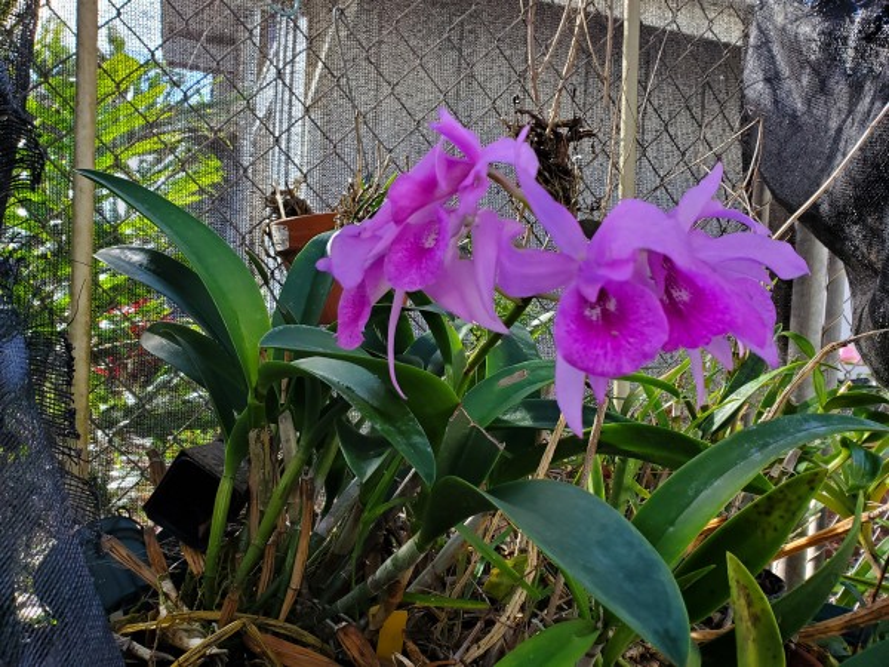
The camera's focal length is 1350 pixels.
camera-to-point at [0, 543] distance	4.1 ft
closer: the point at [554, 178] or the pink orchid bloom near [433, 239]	The pink orchid bloom near [433, 239]
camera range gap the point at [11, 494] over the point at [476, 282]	1.0 ft
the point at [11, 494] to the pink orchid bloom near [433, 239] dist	1.9 ft
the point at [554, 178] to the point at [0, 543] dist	2.2 ft
